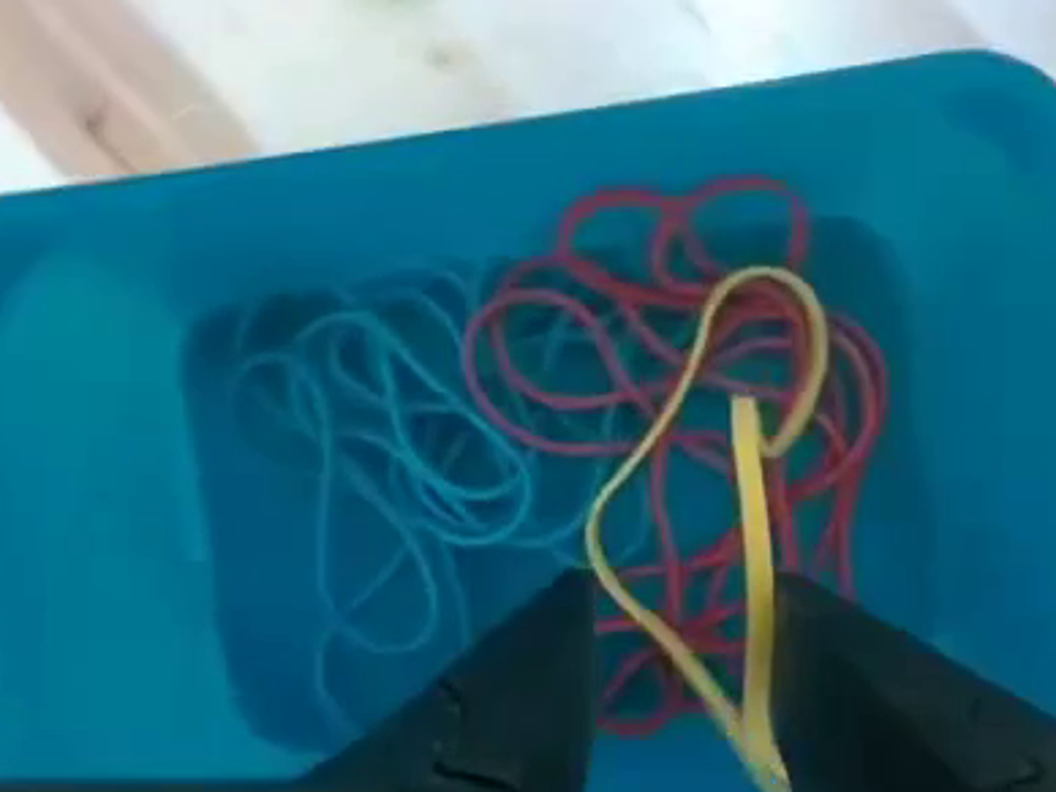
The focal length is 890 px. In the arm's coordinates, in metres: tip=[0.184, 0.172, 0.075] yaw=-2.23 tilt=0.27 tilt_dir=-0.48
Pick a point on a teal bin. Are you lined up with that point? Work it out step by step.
Teal bin: at (126, 529)
Going straight down, the gripper lands at: (667, 498)
Offset right in the picture ≈ -0.113 m
Offset up in the picture ≈ -0.005 m
Picture right, in the arm's axes = (cos(yaw), sin(yaw)) = (cos(-2.23), sin(-2.23)) = (-0.612, -0.790)
Picture up, in the arm's axes = (-sin(yaw), cos(yaw)) = (0.790, -0.612)
Move = offset right × picture right + offset up × picture up = -0.113 × (-0.612, -0.790) + (-0.005) × (0.790, -0.612) = (0.065, 0.092) m
Target = tip + move = (0.184, 0.172) + (0.065, 0.092) = (0.249, 0.264) m
Length of the move = √(0.065² + 0.092²) = 0.113 m
Lined up (within 0.02 m)? 0.113 ≥ 0.02, so no
